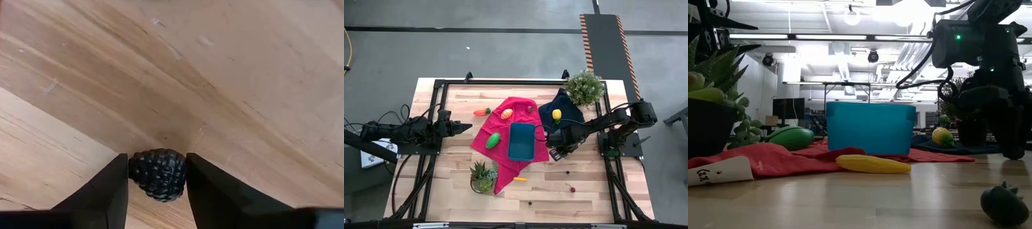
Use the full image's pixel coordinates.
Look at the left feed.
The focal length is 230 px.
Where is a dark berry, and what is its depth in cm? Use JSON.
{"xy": [156, 175], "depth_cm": 9.7}
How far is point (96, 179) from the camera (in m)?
0.078
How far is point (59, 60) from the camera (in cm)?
9.1
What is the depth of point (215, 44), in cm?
9.0
